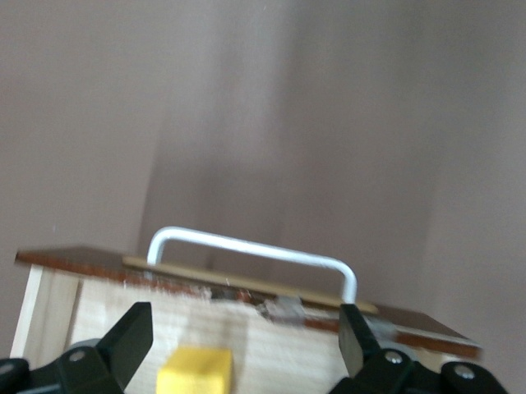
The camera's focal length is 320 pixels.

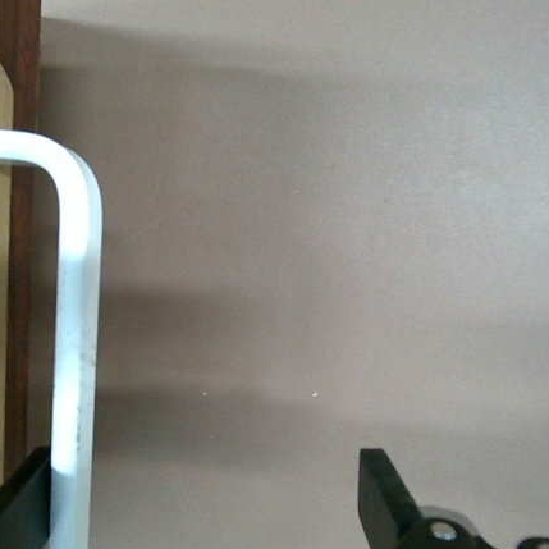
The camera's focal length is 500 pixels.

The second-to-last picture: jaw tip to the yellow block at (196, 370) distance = 5.3 inches
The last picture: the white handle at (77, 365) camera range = 5.1 inches
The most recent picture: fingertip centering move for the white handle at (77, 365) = 1.3 inches left, 1.8 inches up
